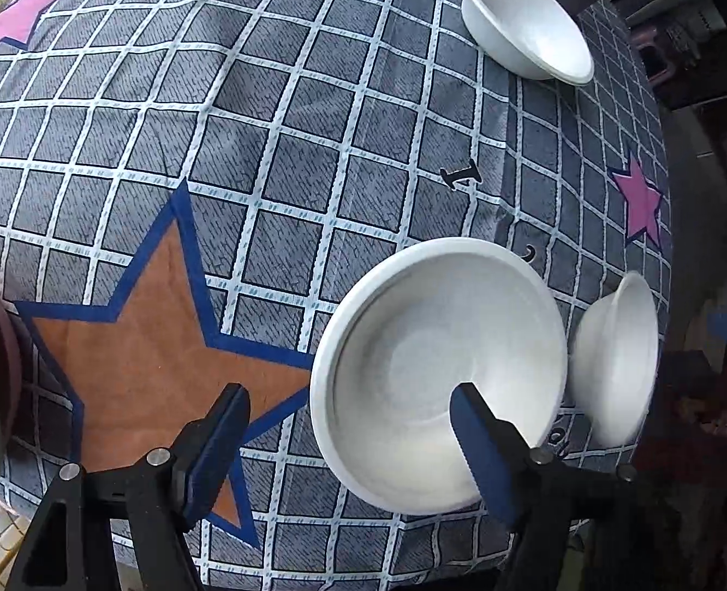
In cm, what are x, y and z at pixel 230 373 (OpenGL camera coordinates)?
(-6.2, -3.7, -14.5)

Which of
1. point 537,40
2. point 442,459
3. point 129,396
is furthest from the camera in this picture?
point 537,40

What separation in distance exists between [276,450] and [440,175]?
6.70 inches

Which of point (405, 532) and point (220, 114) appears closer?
point (220, 114)

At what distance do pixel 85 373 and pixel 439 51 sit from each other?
0.279 meters

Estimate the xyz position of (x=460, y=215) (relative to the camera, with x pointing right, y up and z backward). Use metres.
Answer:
(0.054, 0.045, -0.178)

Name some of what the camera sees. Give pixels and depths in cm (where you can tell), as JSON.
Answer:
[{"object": "large white foam bowl", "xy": [440, 372], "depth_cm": 17.2}, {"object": "smaller white bowl", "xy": [614, 361]}]

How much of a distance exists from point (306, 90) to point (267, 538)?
0.817ft

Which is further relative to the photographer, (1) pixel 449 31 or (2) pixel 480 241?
(1) pixel 449 31

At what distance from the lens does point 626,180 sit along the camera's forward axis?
9.37 inches

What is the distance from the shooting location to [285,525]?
0.154 m

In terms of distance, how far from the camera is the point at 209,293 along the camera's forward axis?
0.141m

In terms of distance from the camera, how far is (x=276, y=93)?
0.146m

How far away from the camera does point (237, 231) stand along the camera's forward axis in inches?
5.69

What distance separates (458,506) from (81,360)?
200 mm

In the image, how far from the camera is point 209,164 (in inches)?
5.41

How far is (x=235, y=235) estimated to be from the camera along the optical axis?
144mm

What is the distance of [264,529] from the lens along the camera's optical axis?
0.151 meters
